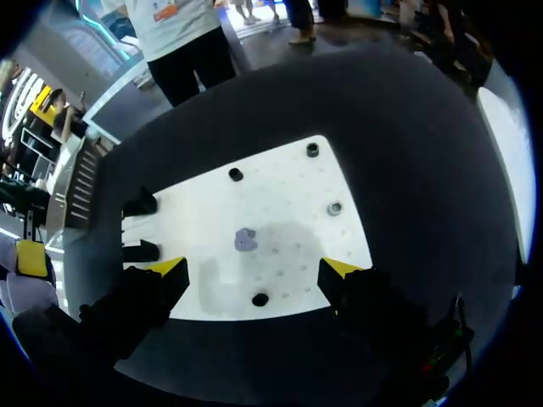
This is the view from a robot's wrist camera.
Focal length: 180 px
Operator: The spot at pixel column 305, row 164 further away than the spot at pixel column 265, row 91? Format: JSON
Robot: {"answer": false}
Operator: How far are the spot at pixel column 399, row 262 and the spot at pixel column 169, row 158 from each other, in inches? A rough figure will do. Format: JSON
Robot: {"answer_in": 12}
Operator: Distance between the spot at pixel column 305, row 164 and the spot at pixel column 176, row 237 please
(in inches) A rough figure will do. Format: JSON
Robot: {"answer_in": 6}
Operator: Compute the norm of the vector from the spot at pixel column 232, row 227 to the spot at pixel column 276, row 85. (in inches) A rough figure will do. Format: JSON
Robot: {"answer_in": 8}
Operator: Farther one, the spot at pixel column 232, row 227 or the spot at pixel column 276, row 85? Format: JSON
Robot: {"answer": "spot at pixel column 276, row 85"}
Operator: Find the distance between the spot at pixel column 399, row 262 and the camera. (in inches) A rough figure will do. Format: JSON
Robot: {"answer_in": 5}
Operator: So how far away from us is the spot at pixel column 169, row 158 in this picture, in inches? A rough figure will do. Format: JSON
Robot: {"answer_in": 9}
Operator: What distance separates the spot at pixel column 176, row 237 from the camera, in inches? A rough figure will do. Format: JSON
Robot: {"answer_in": 7}
